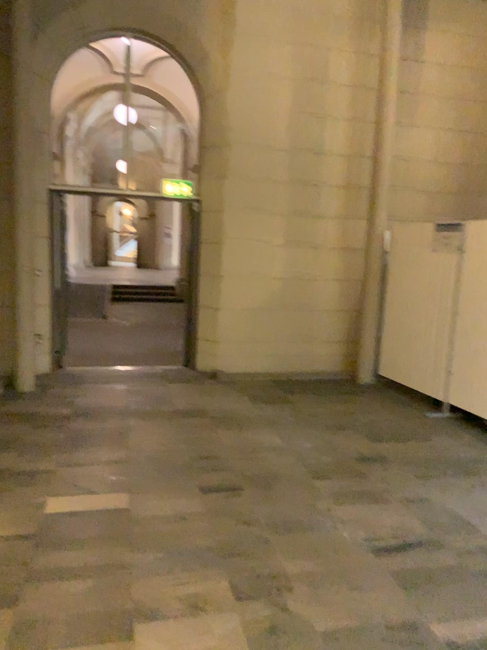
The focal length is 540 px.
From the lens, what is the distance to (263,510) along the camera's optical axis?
10.9 ft

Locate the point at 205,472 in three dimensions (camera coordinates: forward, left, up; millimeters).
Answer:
(3816, 263, -1096)

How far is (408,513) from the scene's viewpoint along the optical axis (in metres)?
3.36

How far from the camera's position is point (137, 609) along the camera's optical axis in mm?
2359

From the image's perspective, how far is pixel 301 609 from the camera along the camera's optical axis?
7.92 ft

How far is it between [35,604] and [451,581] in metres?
1.98

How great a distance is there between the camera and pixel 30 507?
3203 mm

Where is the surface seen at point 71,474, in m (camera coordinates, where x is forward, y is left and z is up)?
(3.67, 1.17, -1.07)

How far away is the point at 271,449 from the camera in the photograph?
4.30 metres

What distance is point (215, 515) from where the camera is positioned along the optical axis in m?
3.22

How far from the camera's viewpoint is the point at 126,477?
3.67m

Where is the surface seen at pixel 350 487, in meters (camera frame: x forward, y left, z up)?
(3.69, -0.74, -1.16)

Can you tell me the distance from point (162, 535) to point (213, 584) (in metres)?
0.50

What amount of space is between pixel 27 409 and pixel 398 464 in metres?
3.29

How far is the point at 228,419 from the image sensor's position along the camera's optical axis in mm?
4941
